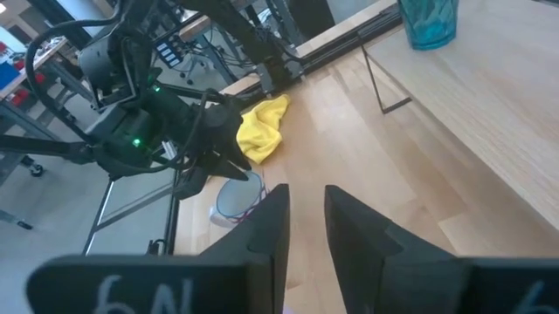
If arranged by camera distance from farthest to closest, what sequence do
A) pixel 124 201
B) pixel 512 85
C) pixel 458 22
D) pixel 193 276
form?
1. pixel 124 201
2. pixel 458 22
3. pixel 512 85
4. pixel 193 276

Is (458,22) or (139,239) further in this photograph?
(139,239)

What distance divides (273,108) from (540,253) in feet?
1.871

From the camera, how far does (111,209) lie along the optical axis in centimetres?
235.9

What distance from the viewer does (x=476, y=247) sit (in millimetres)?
355

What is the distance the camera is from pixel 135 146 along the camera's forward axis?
1.069 ft

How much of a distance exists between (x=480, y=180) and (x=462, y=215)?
0.063 m

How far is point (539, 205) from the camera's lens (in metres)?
0.223

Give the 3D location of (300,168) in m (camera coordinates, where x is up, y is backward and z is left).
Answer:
(-0.026, -0.579, -0.044)

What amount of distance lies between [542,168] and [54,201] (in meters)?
3.831

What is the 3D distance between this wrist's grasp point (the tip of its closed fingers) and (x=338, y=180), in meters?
0.422

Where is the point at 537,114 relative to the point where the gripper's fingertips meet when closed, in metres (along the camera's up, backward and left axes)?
(0.058, -0.163, -0.239)

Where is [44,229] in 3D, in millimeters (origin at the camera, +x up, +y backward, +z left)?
(-699, -2666, 2215)

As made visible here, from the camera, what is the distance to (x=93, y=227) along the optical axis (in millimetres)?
2306

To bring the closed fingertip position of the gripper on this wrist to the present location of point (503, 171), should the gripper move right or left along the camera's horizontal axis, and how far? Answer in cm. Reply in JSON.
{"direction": "right", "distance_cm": 19.0}

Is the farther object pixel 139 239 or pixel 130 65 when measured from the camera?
pixel 139 239

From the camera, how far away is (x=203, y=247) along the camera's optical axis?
559mm

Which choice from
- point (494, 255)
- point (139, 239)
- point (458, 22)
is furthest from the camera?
point (139, 239)

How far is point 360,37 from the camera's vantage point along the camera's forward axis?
0.775m

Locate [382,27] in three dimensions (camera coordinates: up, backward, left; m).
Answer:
(0.343, -0.756, -0.275)

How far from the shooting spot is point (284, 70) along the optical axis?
2.567 ft

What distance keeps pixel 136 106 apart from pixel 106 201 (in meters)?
2.581

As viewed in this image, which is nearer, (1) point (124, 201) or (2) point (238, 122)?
(2) point (238, 122)

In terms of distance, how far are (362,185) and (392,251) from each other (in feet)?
1.457

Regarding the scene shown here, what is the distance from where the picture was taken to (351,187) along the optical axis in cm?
49.7

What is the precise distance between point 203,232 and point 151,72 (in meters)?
0.350

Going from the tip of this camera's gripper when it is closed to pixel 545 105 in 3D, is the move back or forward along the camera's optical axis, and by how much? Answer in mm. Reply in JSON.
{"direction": "forward", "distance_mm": 165}
